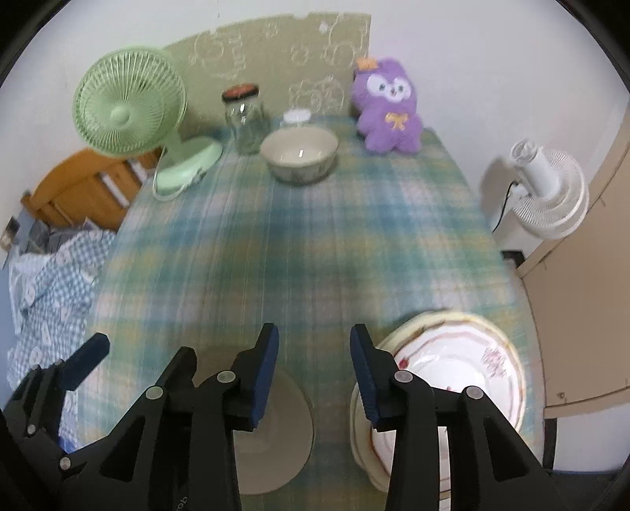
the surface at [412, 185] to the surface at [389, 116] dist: 14.0 centimeters
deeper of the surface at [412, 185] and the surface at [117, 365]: The surface at [412, 185]
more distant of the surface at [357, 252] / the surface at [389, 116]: The surface at [389, 116]
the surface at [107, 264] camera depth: 33.6 centimeters
